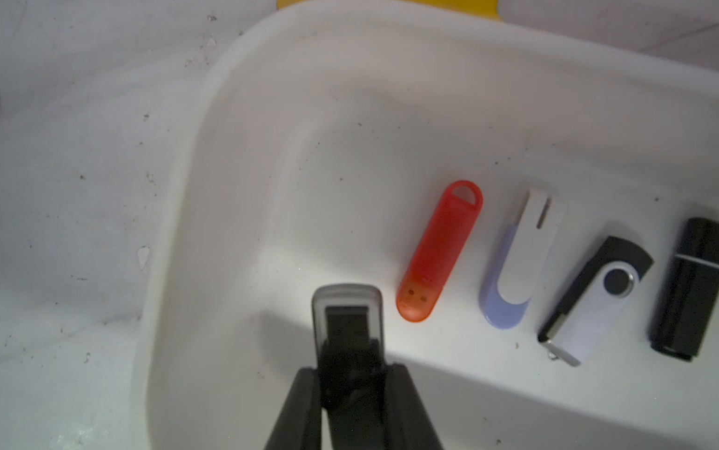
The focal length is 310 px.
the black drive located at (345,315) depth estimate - 8.6 centimetres.
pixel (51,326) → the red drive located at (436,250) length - 20.5 centimetres.
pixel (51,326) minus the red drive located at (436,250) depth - 2.2 centimetres.
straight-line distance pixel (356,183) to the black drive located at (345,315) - 7.4 centimetres.
